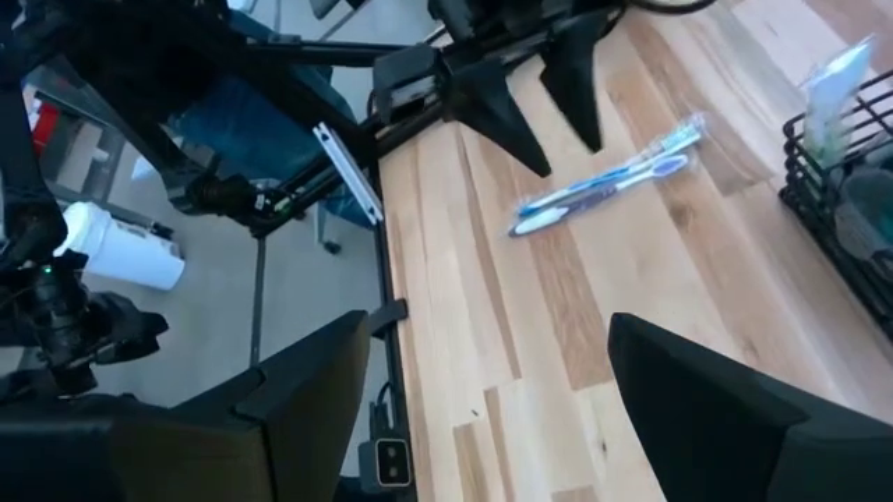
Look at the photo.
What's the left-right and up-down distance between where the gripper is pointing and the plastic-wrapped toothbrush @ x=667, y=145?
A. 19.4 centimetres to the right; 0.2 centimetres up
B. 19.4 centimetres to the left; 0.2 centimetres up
A
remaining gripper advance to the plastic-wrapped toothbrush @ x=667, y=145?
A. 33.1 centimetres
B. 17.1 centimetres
A
